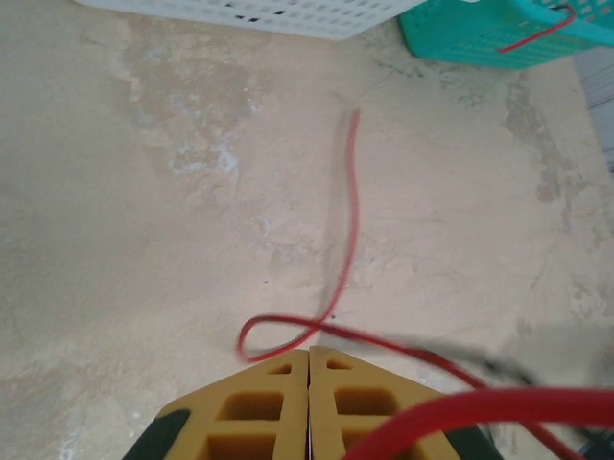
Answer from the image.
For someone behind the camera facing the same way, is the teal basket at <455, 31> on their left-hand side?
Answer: no
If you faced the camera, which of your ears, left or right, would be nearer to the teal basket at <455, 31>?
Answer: left
